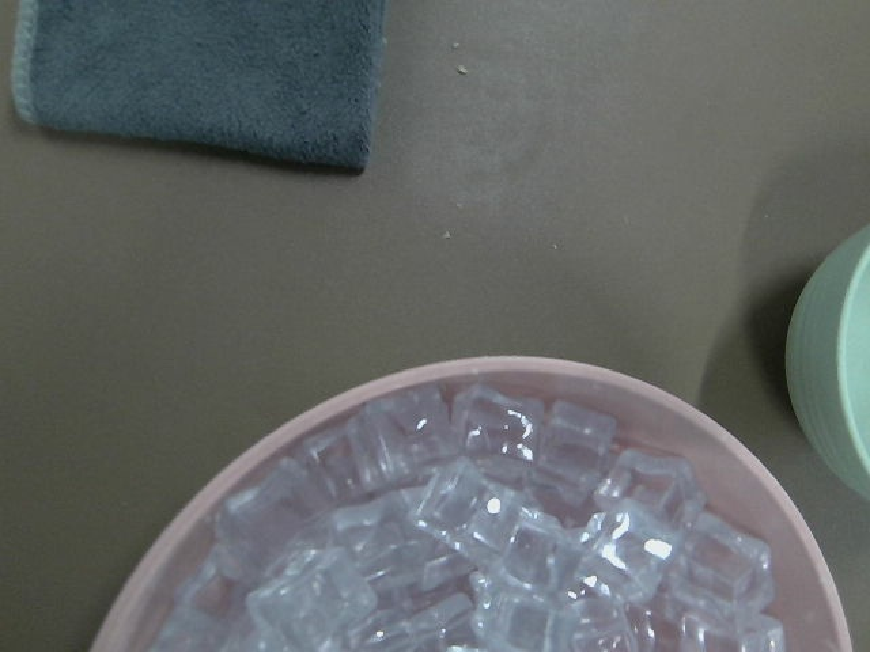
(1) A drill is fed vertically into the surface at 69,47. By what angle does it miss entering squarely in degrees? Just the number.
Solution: 6
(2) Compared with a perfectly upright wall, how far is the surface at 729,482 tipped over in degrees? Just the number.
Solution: 11
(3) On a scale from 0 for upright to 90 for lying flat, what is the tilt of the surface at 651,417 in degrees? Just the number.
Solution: 12
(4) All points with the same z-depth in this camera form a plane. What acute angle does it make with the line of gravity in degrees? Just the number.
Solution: 78
